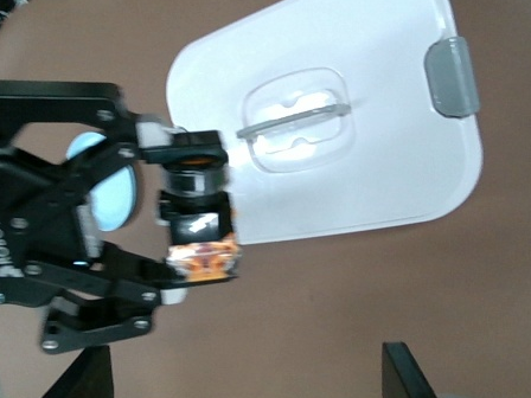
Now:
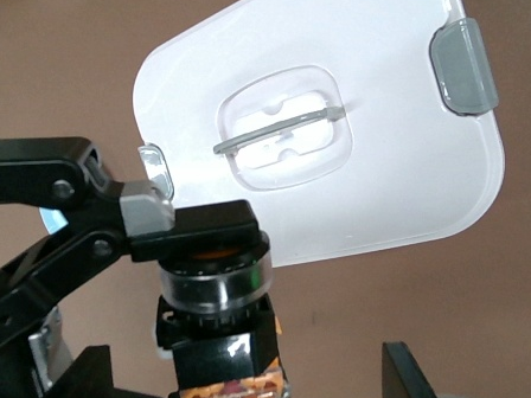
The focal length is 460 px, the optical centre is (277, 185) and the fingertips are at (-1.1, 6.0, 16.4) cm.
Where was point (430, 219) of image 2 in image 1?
[414, 205]
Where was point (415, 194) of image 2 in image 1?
[404, 182]
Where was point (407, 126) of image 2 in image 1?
[402, 123]
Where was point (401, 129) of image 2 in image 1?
[397, 126]
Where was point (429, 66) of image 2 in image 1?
[424, 75]
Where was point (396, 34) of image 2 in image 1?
[397, 46]
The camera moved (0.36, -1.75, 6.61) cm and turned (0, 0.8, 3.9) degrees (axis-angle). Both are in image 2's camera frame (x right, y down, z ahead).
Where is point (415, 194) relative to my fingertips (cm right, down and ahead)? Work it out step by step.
In image 1: (404, 182)
Lens distortion: small
Without the rotation = (404, 182) rotated by (0, -0.8, -3.9) degrees = (397, 174)
Shift in y = 174 - 194 = -20 px
Pixels from centre = 174 - 185 = -11 px
Depth = (focal length * move down - pixels from centre * move ahead) / shift = (460 * (-1.75) - (-11) * 6.61) / (-20) = (-805 - (-72.71)) / (-20) = -732.29 / (-20) = 36.6 cm
Right of the camera = (x - centre x) * depth / focal length = (415 - 277) * 36.6 / 460 = 11.0 cm
Down from the camera = (y - centre y) * depth / focal length = (194 - 185) * 36.6 / 460 = 0.7 cm
Offset = (right, down, depth) - fingertips = (11.0, 0.7, 36.6) - (-1.1, 6.0, 16.4) = (12.1, -5.3, 20.2) cm
Between the fingers? no
